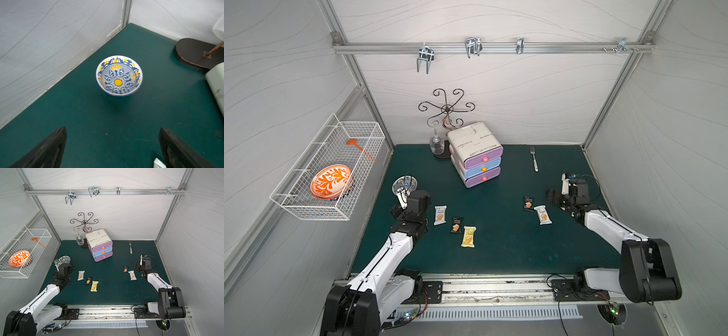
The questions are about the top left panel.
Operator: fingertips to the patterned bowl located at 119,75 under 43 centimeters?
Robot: Yes
